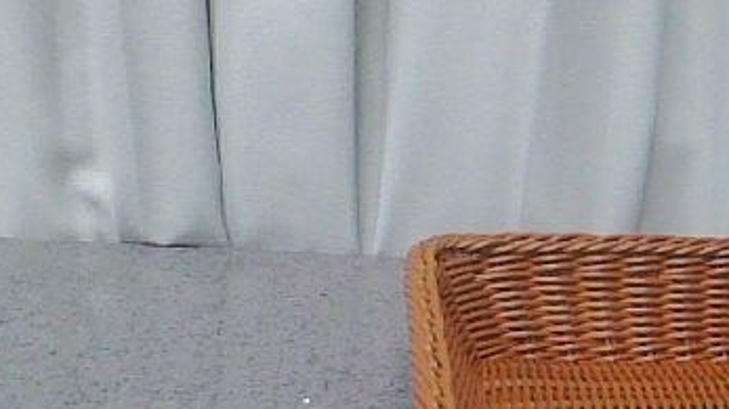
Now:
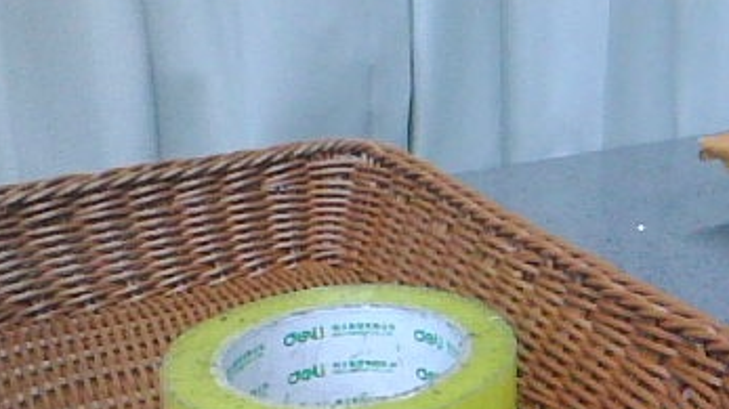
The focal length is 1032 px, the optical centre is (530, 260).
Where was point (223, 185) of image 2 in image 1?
[708, 268]
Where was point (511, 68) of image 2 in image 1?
out of view
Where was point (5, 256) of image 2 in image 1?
[512, 295]
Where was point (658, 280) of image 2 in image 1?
out of view
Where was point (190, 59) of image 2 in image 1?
[688, 134]
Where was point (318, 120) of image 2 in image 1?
out of view
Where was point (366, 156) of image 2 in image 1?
out of view
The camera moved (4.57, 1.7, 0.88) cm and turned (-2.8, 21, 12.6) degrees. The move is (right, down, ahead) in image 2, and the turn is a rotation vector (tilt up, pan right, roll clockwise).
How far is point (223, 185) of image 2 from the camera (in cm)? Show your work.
In image 1: (708, 268)
Lens distortion: small
Corrected for the turn = (708, 268) rotated by (2.8, -21, -12.6) degrees = (320, 220)
Parallax in x = 320 - 223 = 97 px
Pixels from centre = 320 - 530 = -210 px
Depth = (focal length * move right - pixels from centre * move ahead) / parallax = (1032 * 4.57 - (-210) * 0.88) / 97 = (4716.24 - (-184.8)) / 97 = 4901.04 / 97 = 50.5 cm
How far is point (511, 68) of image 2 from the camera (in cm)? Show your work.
In image 1: out of view, so can't triangulate
Depth by eye ~ 75.4 cm
